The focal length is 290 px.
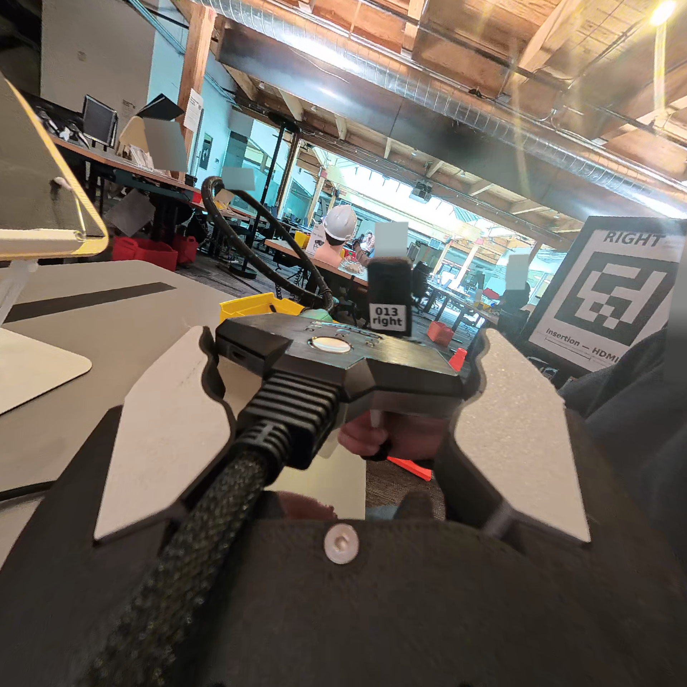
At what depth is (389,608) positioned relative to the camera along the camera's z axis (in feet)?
0.14

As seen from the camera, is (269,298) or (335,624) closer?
(335,624)

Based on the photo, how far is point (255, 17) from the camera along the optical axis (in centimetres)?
309.8

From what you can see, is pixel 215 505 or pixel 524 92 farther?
pixel 524 92

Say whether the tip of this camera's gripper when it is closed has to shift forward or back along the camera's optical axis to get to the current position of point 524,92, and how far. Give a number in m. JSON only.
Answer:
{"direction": "forward", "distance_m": 3.153}

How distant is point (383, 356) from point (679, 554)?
0.918ft

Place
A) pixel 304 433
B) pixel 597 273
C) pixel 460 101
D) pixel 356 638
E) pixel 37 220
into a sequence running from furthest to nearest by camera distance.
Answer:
pixel 460 101, pixel 597 273, pixel 37 220, pixel 304 433, pixel 356 638

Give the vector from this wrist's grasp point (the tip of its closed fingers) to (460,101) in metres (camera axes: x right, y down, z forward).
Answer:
(1.285, -2.653, 3.029)

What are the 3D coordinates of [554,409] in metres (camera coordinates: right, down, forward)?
(0.058, 0.018, 0.079)

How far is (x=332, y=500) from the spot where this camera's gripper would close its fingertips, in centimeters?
29.6

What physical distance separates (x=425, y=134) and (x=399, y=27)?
1049 mm

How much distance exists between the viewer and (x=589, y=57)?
2.82 meters

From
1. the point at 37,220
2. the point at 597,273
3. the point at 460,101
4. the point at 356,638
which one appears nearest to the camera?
the point at 356,638

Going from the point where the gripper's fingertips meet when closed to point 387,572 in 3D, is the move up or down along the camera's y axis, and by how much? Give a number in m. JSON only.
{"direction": "down", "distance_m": 0.047}

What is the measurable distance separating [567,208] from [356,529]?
5.29 m

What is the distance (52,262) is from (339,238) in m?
2.09

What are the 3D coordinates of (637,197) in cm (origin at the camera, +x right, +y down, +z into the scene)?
(349.5, -173.6, 342.3)

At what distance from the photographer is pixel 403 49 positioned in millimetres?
3299

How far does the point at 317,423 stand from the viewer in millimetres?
76

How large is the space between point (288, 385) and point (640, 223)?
29.98 inches

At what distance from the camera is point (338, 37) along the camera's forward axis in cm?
307.4

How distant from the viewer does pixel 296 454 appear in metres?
0.07

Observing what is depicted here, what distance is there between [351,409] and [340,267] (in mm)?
2041

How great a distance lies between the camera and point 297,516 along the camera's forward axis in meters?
0.14

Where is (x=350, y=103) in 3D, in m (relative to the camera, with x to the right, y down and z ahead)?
(0.086, -3.124, 3.747)

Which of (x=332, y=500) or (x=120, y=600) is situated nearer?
(x=120, y=600)

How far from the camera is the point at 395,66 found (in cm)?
313.8
